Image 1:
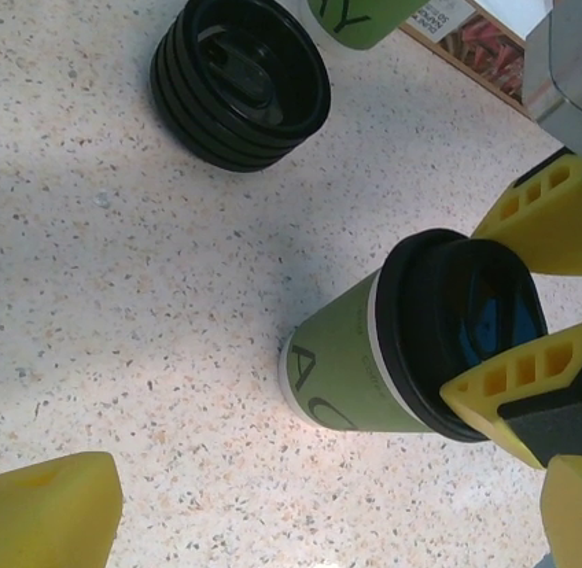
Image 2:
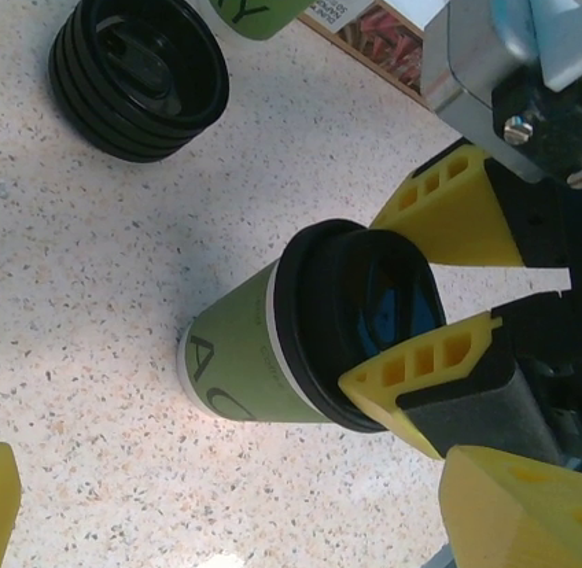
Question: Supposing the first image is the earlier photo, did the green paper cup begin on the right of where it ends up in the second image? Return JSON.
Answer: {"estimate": "yes"}

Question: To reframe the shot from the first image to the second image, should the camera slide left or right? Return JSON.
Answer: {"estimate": "right"}

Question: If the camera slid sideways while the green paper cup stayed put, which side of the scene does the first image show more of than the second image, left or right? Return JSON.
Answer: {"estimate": "left"}

